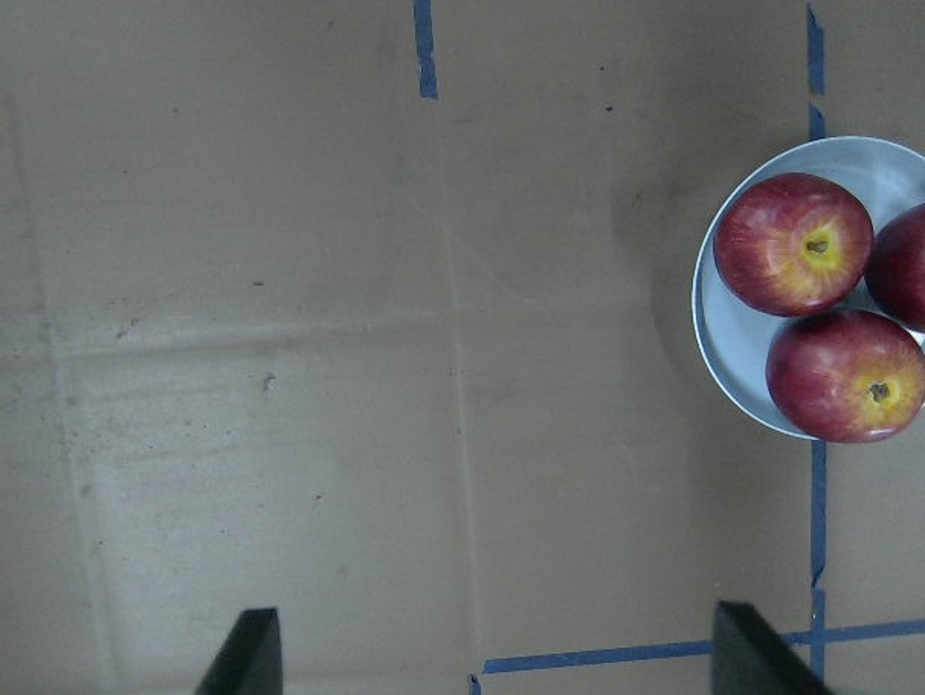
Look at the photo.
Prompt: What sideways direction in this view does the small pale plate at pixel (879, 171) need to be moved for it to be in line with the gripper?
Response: left

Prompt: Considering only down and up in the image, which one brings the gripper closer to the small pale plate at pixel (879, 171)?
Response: up

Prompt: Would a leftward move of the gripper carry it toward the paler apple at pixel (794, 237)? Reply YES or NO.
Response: NO.

